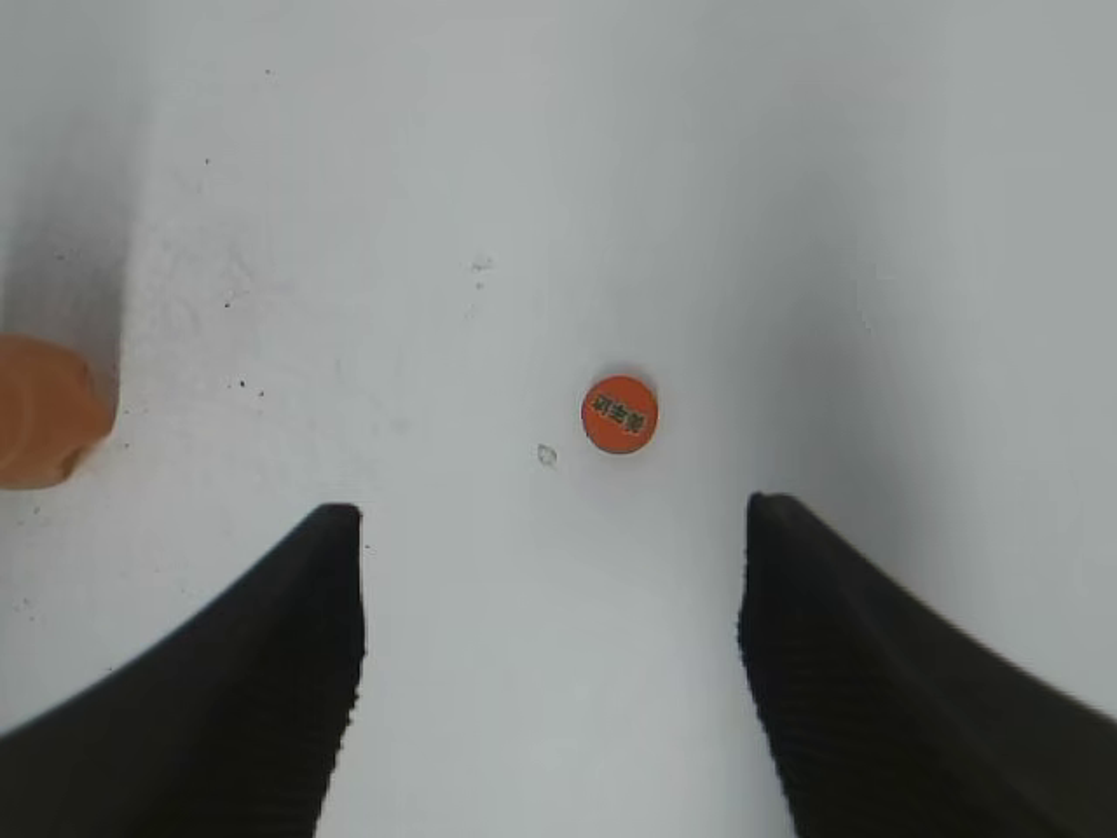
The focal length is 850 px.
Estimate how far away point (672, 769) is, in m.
0.31
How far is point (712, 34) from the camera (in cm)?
34.4
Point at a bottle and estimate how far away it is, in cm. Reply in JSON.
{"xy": [46, 411], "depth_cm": 32.3}
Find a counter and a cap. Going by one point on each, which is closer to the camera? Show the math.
Counter: at (526, 173), depth ≈ 34.7 cm
Cap: at (620, 411), depth ≈ 31.5 cm
Depths: 31.5 < 34.7
Answer: cap
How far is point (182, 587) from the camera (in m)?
0.34
